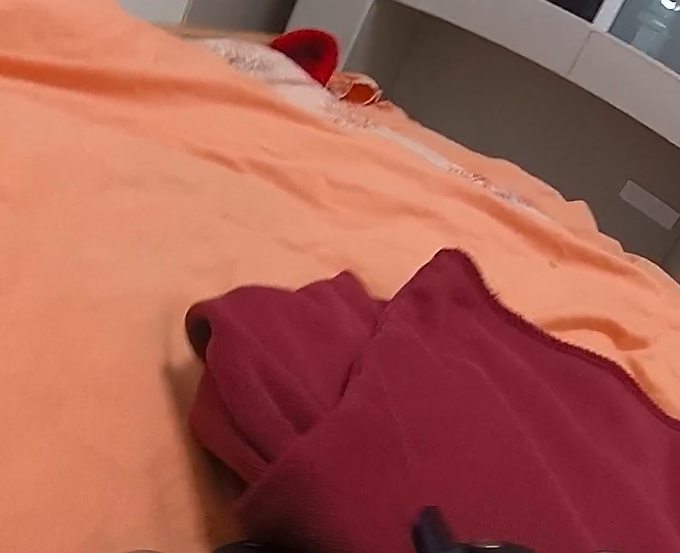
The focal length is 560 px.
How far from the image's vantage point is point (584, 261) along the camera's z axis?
1.803ft

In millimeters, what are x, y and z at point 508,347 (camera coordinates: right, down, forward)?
(91, 37, 295)

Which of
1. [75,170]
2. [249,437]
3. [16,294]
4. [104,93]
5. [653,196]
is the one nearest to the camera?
[249,437]

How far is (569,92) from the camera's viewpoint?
78.66 inches

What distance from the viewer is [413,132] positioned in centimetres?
115.2

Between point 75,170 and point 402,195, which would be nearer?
point 75,170

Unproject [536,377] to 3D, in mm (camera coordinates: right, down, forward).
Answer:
(96, 47, 260)

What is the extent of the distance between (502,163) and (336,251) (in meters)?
0.951

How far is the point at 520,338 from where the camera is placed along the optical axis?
307mm

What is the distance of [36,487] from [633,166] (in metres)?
2.268

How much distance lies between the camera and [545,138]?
2.093 m

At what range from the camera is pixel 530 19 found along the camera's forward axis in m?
1.561

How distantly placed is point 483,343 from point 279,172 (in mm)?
228

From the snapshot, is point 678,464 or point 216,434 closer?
point 216,434

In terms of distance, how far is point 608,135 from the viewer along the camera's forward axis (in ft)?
6.503

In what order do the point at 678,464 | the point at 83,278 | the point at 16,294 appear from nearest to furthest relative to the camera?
the point at 16,294 < the point at 83,278 < the point at 678,464

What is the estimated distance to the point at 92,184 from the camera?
0.963ft

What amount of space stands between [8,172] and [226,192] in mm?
151

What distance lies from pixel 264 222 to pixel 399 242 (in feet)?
0.342

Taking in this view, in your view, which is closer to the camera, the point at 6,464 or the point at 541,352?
the point at 6,464

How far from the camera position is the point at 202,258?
27.0cm

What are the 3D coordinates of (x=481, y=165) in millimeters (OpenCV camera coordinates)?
(286, -236, 1128)

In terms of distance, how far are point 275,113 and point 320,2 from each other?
1.514 meters
